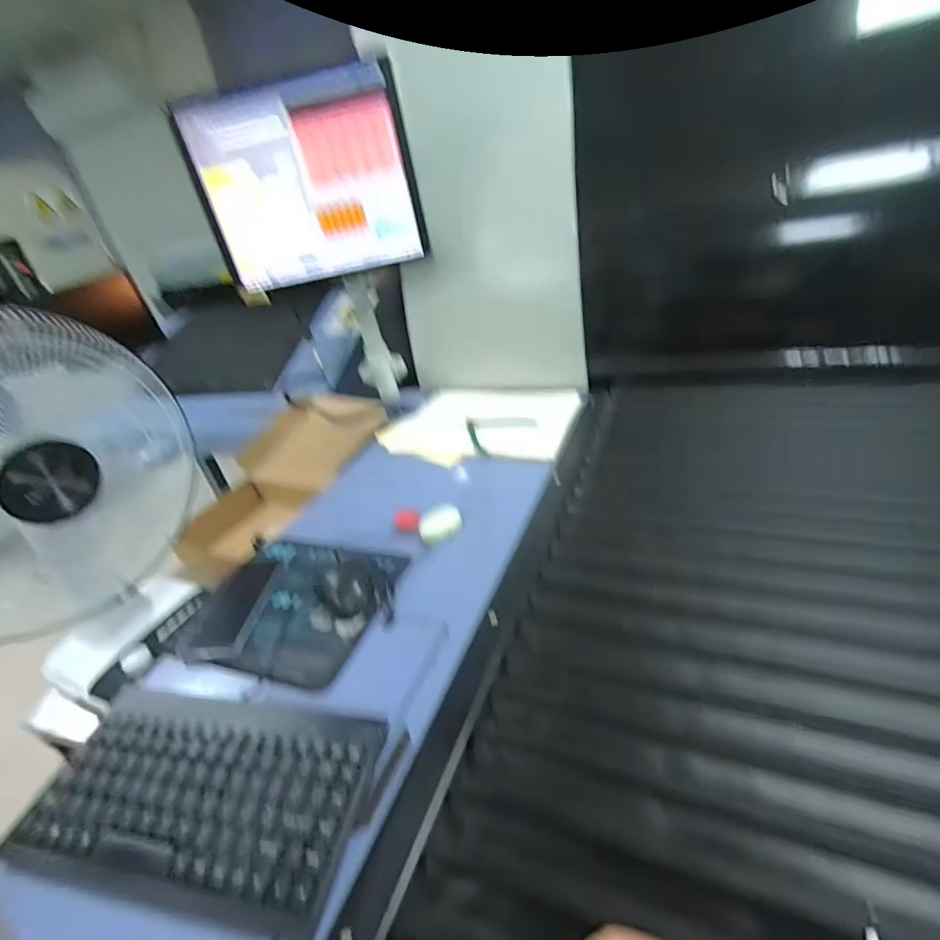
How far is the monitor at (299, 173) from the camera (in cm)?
86.2
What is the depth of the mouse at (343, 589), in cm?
60.6
